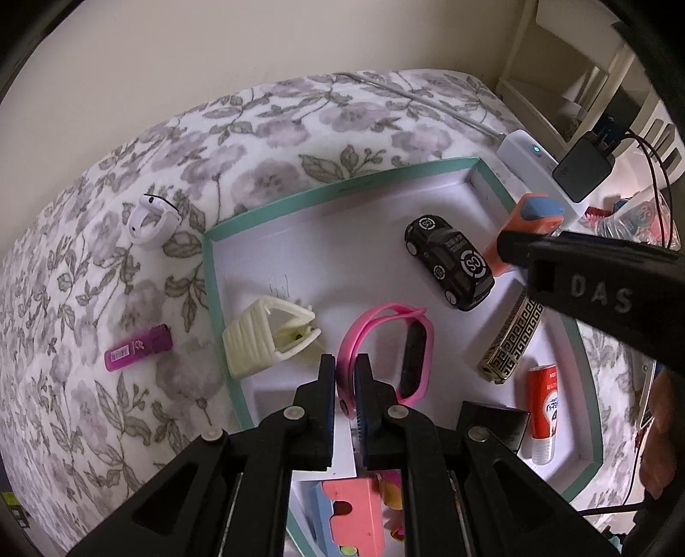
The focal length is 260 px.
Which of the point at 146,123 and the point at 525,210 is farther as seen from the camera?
the point at 146,123

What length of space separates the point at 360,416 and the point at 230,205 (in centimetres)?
19.6

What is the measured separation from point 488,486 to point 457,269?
12.8 cm

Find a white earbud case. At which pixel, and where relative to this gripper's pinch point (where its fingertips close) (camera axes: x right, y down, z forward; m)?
(151, 221), offset (-0.187, -0.107, 0.072)

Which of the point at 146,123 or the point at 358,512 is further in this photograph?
the point at 146,123

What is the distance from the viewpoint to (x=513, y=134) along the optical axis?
0.645 ft

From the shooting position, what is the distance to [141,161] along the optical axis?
23.5 centimetres

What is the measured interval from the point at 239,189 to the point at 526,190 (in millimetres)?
282

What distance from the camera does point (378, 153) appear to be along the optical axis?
8.50 inches

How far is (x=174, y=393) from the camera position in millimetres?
156

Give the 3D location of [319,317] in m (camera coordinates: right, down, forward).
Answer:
(-0.014, 0.015, 0.169)

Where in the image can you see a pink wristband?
[385,317]

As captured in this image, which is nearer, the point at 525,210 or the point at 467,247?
the point at 525,210

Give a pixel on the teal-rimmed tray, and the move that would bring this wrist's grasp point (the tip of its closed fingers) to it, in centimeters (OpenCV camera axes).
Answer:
[343,188], offset (0.1, -10.9, 4.5)

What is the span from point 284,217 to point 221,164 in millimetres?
114

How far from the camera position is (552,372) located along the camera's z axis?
131 mm

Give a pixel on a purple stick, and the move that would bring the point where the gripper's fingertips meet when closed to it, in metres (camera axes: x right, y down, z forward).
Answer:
(137, 351), offset (-0.158, 0.009, 0.025)

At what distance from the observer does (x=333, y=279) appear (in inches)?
6.95

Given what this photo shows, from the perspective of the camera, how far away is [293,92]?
256 millimetres

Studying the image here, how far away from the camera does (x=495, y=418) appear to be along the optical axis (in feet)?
0.388

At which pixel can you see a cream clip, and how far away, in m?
(265, 339), 0.113 m

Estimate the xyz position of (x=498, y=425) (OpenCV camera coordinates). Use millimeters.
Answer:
(90, 75, 117)
